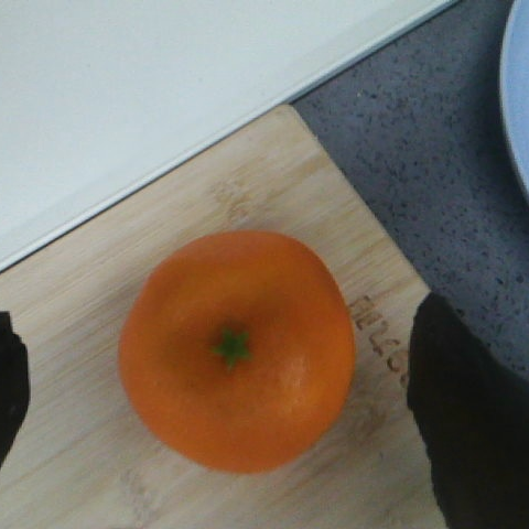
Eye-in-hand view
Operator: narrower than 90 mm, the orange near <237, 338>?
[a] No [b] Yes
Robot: b
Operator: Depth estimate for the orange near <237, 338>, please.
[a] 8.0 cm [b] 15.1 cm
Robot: b
